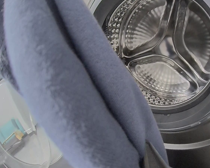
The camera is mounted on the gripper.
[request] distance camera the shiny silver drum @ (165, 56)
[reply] I'd say 0.357 metres.
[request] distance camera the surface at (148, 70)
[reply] I'd say 0.465 metres.
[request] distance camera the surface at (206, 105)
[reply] I'd say 0.097 metres.
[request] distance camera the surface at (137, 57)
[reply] I'd say 0.471 metres.
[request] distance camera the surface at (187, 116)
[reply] I'd say 0.130 metres.
